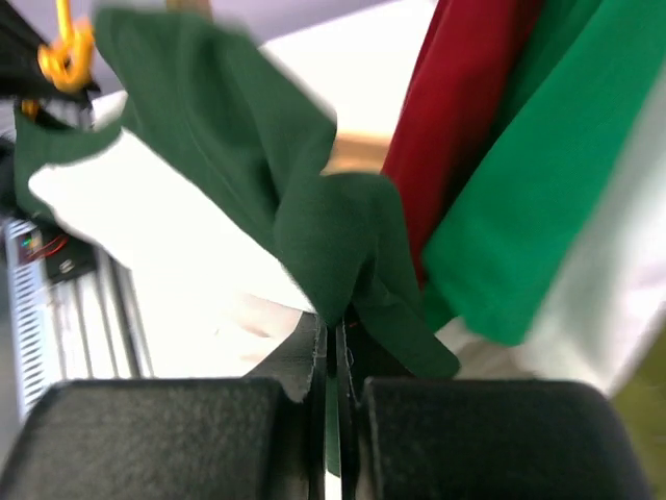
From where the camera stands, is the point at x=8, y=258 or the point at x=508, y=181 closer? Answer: point at x=508, y=181
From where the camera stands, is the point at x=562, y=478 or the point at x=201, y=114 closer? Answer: point at x=562, y=478
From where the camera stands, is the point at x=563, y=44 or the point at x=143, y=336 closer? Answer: point at x=563, y=44
